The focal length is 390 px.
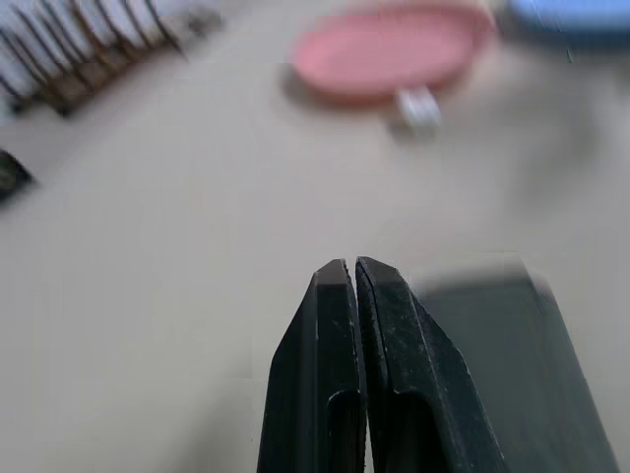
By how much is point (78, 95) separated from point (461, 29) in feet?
1.326

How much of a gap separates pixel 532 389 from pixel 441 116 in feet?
0.607

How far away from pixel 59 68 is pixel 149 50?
0.108m

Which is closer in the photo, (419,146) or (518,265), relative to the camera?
(518,265)

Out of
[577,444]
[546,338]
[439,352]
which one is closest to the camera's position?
[439,352]

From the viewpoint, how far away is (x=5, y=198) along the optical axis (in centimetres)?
32.1

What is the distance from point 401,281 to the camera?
78 mm

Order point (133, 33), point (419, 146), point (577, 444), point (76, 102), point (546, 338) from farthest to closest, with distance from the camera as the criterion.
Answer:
point (133, 33) > point (76, 102) > point (419, 146) > point (546, 338) > point (577, 444)

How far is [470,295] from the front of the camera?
0.172 meters

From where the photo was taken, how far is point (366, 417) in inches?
2.54

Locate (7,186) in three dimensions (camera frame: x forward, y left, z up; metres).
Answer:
(0.332, 0.267, 0.045)

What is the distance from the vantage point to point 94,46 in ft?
1.574

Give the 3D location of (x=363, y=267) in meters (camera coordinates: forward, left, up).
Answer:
(0.083, -0.010, -0.006)

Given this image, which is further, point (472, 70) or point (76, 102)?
point (76, 102)

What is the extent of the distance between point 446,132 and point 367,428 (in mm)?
228

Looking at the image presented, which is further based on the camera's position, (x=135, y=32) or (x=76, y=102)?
(x=135, y=32)

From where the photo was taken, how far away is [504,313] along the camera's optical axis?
164 mm

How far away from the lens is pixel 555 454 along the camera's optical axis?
0.130 meters

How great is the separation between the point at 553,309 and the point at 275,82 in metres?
0.285

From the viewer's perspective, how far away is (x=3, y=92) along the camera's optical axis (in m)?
0.471

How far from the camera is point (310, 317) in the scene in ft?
0.232

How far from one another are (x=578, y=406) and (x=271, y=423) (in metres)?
0.133

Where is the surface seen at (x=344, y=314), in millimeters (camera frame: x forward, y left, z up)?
(70, -5, -14)
